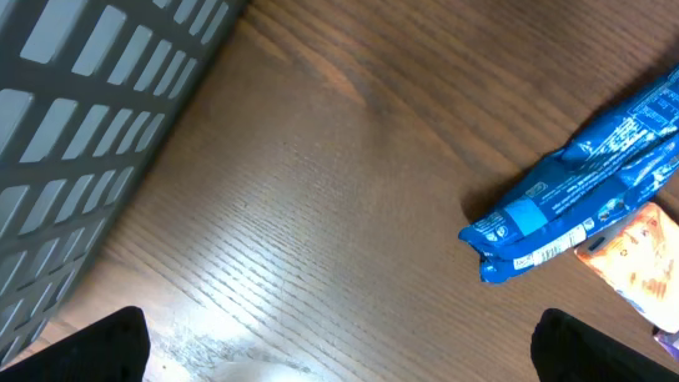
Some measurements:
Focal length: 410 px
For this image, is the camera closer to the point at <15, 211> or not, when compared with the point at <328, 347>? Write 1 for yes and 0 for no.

1

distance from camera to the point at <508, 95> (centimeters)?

27.7 centimeters.

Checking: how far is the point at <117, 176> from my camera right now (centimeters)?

22.9 centimeters.

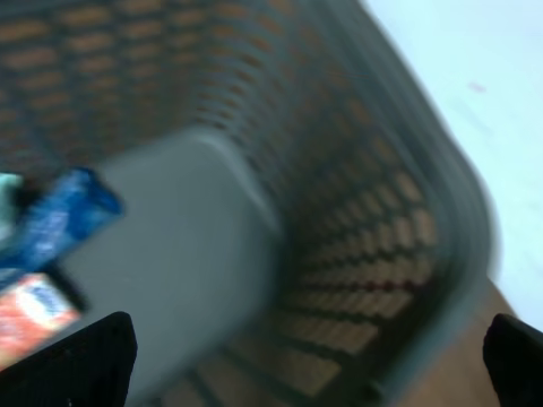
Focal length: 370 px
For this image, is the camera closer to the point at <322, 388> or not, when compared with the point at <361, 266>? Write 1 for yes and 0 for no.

1

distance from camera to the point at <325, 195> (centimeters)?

37.0 centimeters.

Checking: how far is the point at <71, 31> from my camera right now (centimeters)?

25.1 centimeters.

